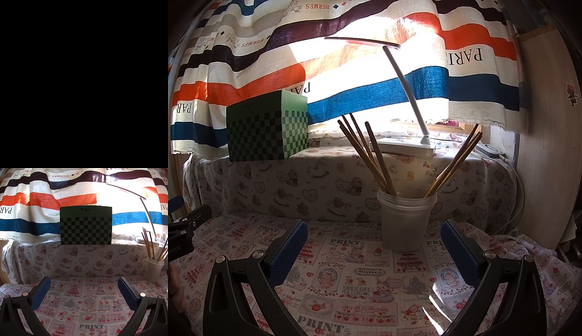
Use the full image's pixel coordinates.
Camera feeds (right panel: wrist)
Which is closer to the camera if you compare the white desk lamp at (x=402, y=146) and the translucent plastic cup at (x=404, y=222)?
The translucent plastic cup.
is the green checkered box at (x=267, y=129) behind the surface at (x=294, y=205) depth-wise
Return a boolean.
False
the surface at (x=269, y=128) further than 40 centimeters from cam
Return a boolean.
False
